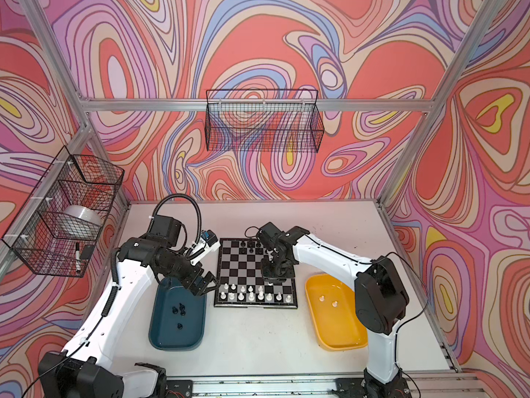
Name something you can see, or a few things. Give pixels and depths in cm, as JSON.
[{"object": "black pieces in teal tray", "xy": [182, 310], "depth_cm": 89.2}]
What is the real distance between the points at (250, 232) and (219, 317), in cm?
33.0
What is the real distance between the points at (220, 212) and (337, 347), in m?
0.75
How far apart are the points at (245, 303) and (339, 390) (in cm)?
36.4
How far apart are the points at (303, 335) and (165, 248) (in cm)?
56.2
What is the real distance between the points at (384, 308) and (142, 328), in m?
0.66
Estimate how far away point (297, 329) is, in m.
0.88
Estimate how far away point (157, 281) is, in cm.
60.9
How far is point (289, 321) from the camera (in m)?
0.89
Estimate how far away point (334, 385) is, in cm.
77.9
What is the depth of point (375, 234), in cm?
112.6
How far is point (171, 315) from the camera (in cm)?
88.9
